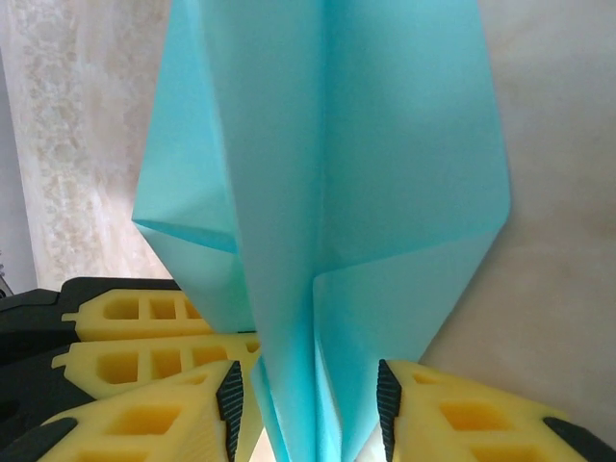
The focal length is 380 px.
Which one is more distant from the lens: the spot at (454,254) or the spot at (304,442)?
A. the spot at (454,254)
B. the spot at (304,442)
B
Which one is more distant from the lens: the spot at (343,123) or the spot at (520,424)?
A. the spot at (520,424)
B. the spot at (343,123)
B
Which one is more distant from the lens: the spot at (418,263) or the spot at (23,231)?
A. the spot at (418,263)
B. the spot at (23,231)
B
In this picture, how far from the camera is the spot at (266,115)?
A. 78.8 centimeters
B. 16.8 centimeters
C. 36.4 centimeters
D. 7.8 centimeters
D
